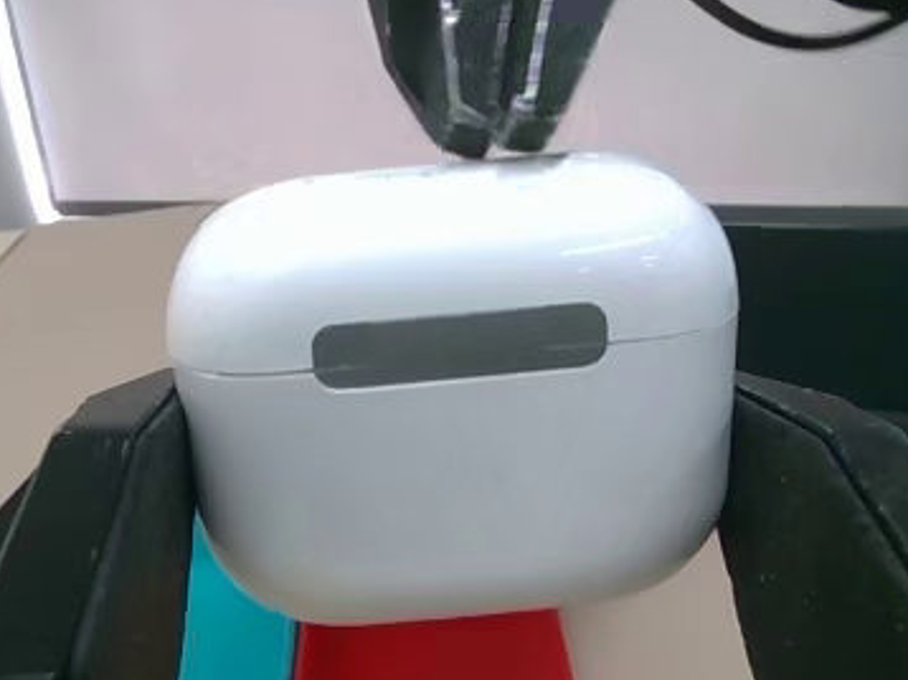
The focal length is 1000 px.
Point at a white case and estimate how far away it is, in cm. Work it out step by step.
Position in the image: (452, 374)
Endpoints: (190, 411), (731, 366)
Apparent size = √((731 - 190)² + (411 - 366)²) = 543 px
Physical size ≈ 4.7 cm
Depth = focal length · physical size / apparent size = 1000 · 4.7 / 543 = 8.7 cm
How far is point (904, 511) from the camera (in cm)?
6.9
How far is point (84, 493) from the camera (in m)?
0.074
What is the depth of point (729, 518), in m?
0.093
